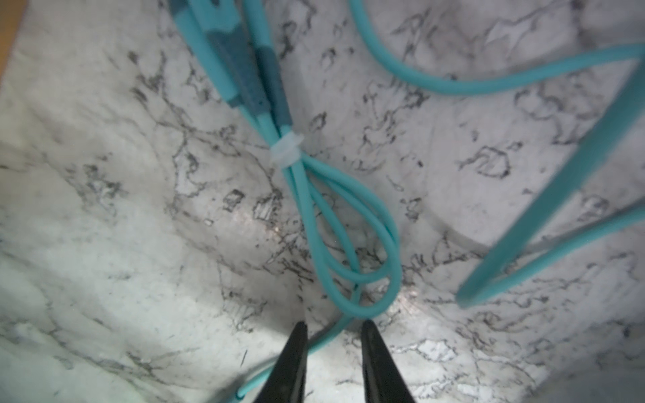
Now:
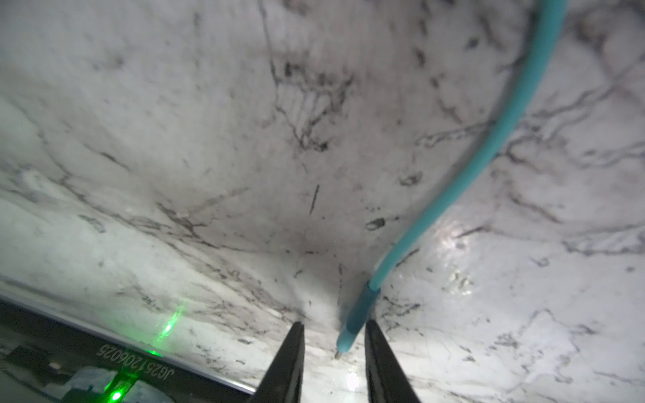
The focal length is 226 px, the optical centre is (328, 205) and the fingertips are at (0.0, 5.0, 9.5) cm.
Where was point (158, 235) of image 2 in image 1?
[119, 374]
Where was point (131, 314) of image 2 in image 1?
out of view
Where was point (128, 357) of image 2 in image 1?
out of view
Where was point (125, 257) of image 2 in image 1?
[83, 388]
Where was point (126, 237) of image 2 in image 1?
[90, 374]
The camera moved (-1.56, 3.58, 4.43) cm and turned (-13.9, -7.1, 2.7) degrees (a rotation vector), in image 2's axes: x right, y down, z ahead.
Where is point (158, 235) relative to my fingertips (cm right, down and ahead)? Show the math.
Same point in image 1: (119, 374)
Lens distortion: small, but non-square pixels can throw off triangulation
Depth by eye ≈ 7.8 cm
Right of the camera = (x - centre x) * depth / focal length = (158 - 328) * 7.8 / 226 = -5.9 cm
Down from the camera = (y - centre y) * depth / focal length = (235 - 205) * 7.8 / 226 = 1.0 cm
Offset = (right, down, depth) - fingertips = (-5.9, 1.0, 7.8) - (0.0, 5.0, 9.5) = (-5.9, -4.0, -1.7) cm
Between the fingers? no
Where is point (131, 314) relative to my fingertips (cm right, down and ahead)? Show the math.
Same point in image 1: out of view, so can't triangulate
Depth by eye ≈ 11.3 cm
Right of the camera ≈ -9.9 cm
Down from the camera ≈ 5.1 cm
Offset = (right, down, depth) - fingertips = (-9.9, 5.1, 11.3) - (0.0, 5.0, 9.5) = (-9.9, 0.1, 1.8) cm
Between the fingers? no
